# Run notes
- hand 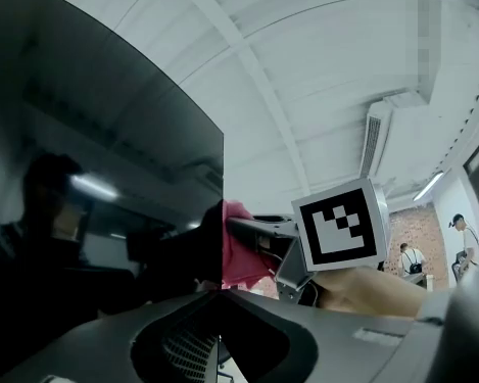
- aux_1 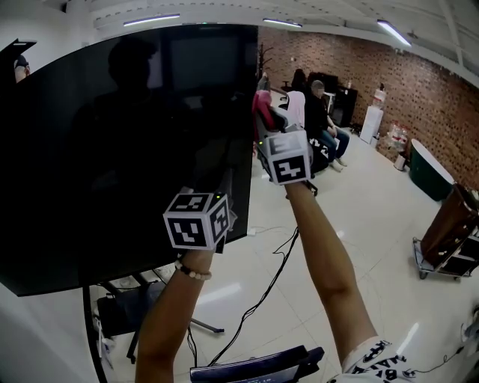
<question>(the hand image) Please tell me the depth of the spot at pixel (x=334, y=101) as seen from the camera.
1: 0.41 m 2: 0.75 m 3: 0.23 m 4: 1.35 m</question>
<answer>4</answer>
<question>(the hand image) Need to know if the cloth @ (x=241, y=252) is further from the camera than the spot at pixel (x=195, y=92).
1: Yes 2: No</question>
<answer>2</answer>
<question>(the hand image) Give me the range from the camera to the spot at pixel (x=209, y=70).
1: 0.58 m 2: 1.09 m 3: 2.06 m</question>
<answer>2</answer>
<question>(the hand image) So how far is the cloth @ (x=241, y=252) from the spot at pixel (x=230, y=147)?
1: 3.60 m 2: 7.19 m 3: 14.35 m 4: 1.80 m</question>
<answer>4</answer>
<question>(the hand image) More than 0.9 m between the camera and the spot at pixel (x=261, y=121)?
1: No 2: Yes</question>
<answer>2</answer>
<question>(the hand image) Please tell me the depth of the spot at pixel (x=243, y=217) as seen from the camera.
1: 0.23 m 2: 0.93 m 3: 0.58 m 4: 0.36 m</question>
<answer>1</answer>
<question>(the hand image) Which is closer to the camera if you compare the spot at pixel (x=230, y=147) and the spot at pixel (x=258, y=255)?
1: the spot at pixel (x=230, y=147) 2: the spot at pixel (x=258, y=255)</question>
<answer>2</answer>
